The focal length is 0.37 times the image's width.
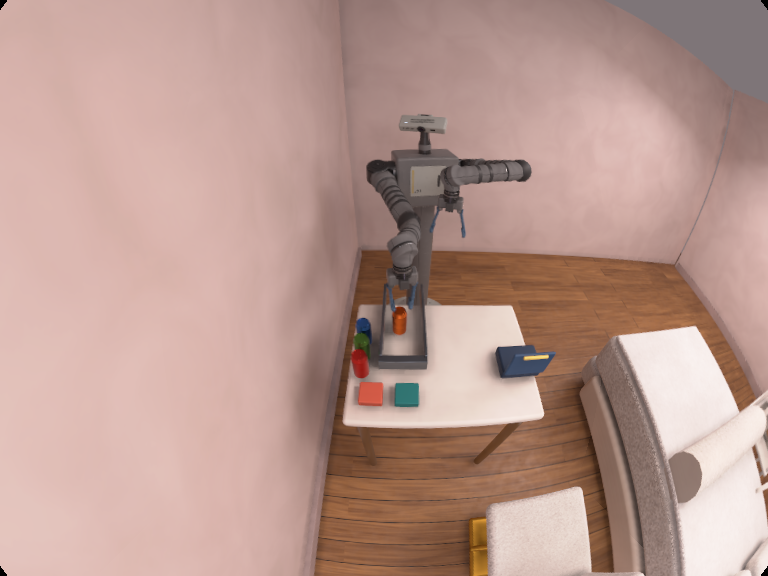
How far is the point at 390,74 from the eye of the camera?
1801 millimetres

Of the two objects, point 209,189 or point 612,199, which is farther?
point 612,199

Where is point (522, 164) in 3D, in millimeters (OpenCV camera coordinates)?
(572, -510, 1010)

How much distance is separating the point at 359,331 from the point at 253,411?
0.459 m

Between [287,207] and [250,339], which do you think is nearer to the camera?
[250,339]

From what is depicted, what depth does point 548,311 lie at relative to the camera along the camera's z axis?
2.220 m

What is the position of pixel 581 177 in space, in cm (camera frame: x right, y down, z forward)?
(194.6, -108.9, 220.0)

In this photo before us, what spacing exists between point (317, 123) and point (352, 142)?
3.218 feet

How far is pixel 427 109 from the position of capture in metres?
1.984

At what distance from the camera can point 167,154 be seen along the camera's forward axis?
38.9cm

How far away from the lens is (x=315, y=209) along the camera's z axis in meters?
1.393

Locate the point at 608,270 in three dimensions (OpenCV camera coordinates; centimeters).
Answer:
(262.5, -20.5, 261.9)

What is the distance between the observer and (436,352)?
41.18 inches

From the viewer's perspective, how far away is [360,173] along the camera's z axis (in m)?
2.405

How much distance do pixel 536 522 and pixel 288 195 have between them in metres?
1.593

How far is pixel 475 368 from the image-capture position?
3.222 feet

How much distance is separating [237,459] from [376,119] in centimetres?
238.0

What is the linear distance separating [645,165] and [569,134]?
112.4 centimetres

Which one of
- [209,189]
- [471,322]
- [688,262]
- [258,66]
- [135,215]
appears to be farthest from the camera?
[688,262]

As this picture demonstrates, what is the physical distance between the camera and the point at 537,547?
629mm

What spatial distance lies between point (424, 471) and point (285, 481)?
817 millimetres

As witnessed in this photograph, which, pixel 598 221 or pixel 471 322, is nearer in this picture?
pixel 471 322

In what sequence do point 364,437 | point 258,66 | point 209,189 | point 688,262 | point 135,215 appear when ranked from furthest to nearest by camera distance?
point 688,262
point 364,437
point 258,66
point 209,189
point 135,215
